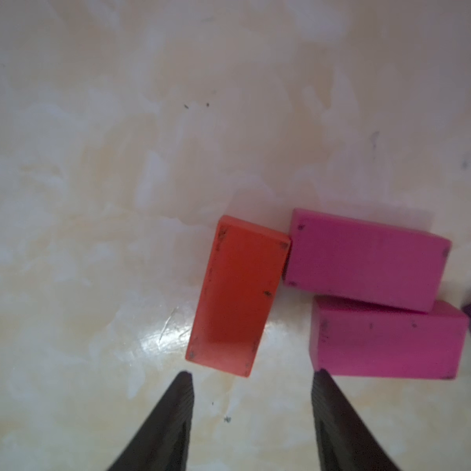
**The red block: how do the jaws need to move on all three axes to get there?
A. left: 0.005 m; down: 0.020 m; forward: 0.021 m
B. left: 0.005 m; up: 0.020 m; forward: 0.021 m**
B

